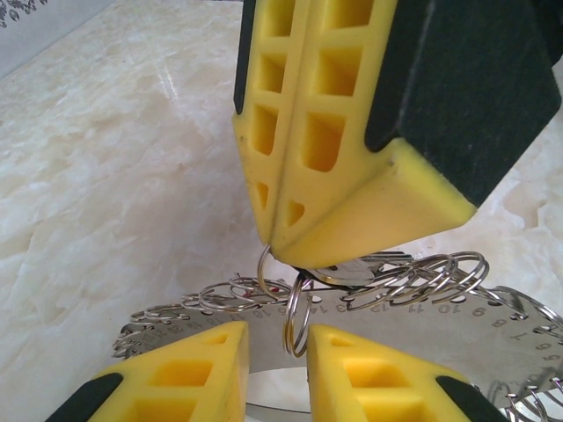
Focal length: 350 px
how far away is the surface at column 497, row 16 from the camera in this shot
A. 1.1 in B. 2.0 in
B. 2.0 in
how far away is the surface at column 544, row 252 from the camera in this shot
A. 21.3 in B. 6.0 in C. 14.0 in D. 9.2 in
D. 9.2 in
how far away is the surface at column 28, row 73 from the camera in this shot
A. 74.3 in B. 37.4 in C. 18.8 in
C. 18.8 in
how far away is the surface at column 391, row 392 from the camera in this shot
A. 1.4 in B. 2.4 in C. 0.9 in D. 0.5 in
B. 2.4 in
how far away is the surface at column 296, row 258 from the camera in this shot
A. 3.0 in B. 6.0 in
A. 3.0 in
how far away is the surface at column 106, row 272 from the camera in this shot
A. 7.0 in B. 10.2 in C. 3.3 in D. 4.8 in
B. 10.2 in
